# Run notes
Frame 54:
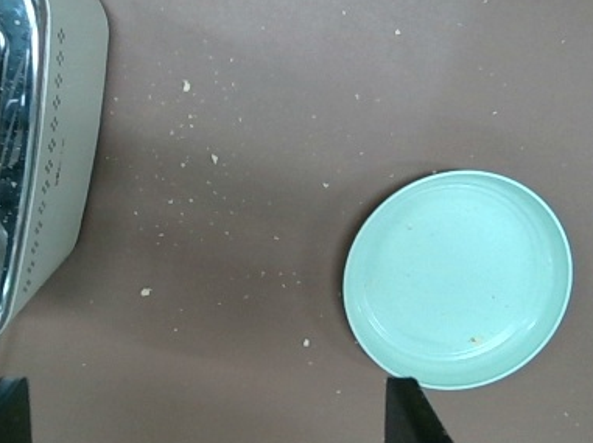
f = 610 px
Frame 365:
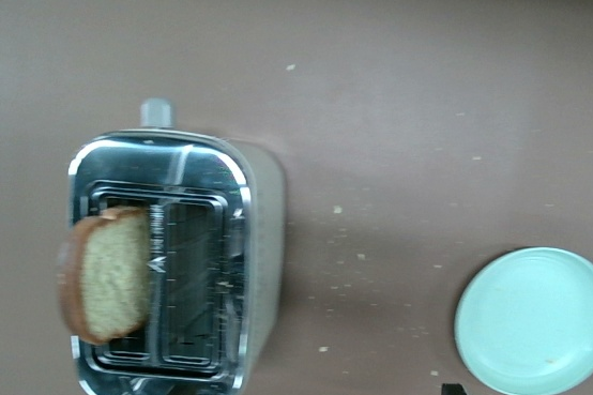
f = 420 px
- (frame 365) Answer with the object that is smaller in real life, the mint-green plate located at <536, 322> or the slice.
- The slice
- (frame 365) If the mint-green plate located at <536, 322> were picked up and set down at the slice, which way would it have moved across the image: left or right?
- Left
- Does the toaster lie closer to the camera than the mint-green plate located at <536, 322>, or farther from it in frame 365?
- Closer
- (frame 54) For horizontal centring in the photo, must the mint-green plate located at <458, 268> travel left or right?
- Left
